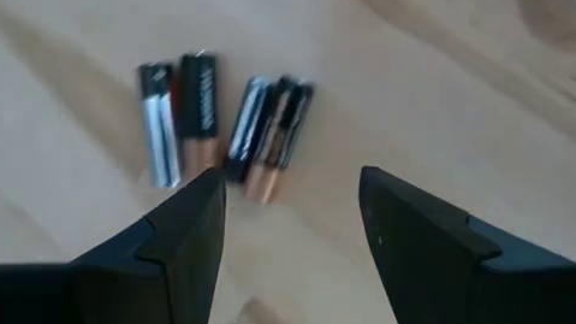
### how much do we shift the wrist sideways to center the fingers on the silver-and-black battery at (155,72)
I need it in inches. Leave out the unit. Use signs: + is right.
-2.1

### Project the fingertip-to-copper-topped battery at (292,95) vector onto the approach axis: how long is it? I need it in inches. Leave out the unit.
1.9

### How much further along its pointing direction must the tool tip go to reach the level of the silver-and-black battery at (155,72)? I need it in inches. Leave out the unit.
2.2

### According to the camera on the gripper, do we move up or down to point at the silver-and-black battery at (155,72)?
up

